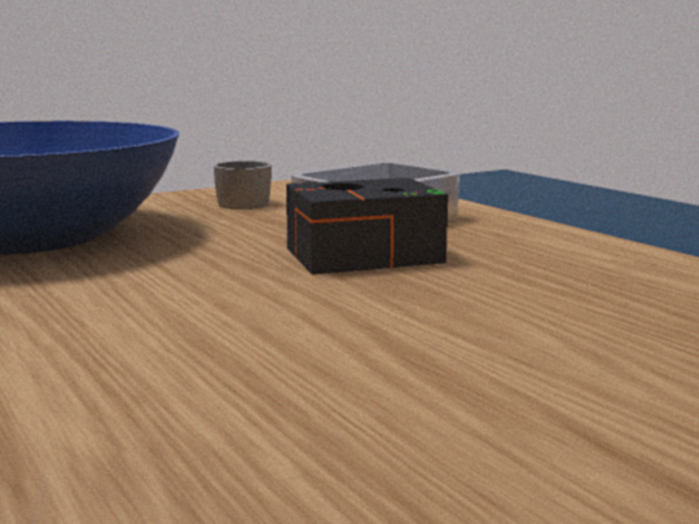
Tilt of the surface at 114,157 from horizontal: 72°
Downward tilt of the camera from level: 15°
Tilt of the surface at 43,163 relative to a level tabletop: 72°
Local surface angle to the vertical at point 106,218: 45°
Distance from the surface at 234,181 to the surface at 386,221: 18.5cm
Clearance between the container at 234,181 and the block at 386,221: 11.8cm
